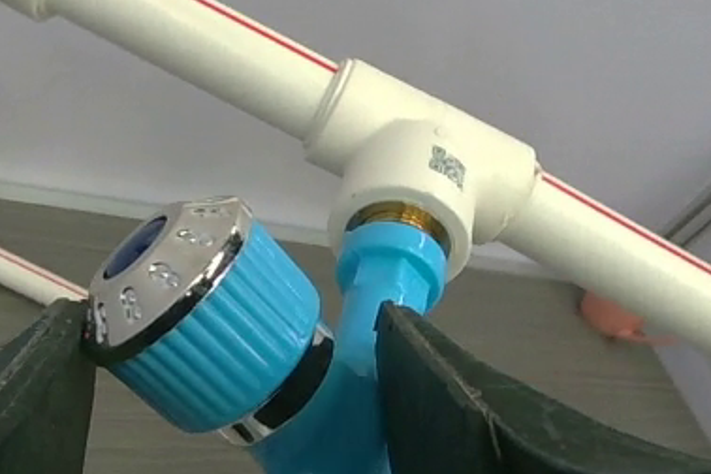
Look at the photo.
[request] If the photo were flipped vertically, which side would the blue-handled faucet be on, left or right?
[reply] left
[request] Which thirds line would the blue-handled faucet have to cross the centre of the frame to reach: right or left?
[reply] right
